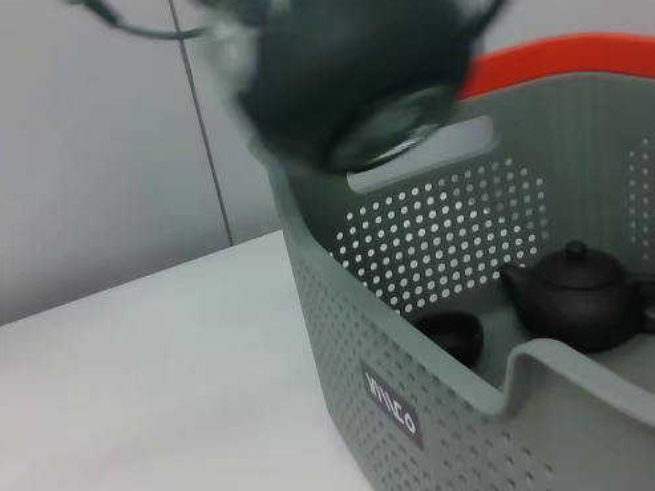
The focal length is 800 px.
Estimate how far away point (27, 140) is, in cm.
73.3
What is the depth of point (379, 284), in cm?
54.4
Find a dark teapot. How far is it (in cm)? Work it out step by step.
Location: (577, 299)
Opposite edges: (582, 243), (611, 348)
Size in pixels = √((611 − 582)² + (348 − 243)²) = 109 px
True size ≈ 6.9 cm
Depth = focal length × true size / size in pixels = 800 × 6.9 / 109 = 50.6 cm
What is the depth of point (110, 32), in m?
0.73
